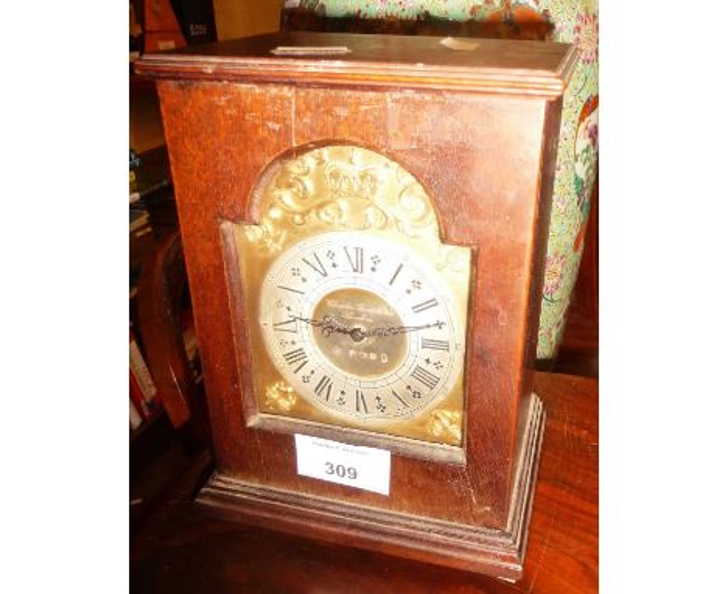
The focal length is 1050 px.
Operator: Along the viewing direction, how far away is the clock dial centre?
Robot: 61.2 cm
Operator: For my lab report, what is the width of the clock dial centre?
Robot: 6.1 cm
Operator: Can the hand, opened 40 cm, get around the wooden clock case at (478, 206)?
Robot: Yes
